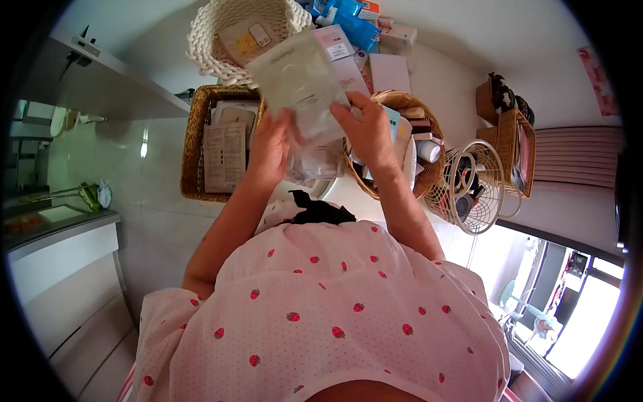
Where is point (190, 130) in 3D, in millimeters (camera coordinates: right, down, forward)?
(-279, -150, 370)

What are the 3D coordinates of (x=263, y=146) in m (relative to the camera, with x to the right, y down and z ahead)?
(-0.073, -0.071, 0.264)

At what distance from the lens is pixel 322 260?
227 millimetres

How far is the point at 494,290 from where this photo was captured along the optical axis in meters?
2.08

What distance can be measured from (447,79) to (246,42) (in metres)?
0.61

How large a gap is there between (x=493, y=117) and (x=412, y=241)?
1.974ft

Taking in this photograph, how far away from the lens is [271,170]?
0.887ft

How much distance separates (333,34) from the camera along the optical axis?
1.201 ft

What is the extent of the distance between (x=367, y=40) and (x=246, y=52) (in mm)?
297

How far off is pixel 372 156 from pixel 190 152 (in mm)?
386

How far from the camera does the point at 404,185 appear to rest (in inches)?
10.22

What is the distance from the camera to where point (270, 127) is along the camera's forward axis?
0.27 m

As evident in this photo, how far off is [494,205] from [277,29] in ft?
2.44

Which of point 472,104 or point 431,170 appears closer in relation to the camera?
point 431,170

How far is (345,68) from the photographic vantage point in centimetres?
41.2

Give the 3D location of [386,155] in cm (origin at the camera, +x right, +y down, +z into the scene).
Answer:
(8.6, -5.5, 24.4)

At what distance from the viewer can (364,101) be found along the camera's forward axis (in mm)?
233

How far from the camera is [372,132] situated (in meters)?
0.24

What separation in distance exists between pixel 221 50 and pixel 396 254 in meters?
0.61
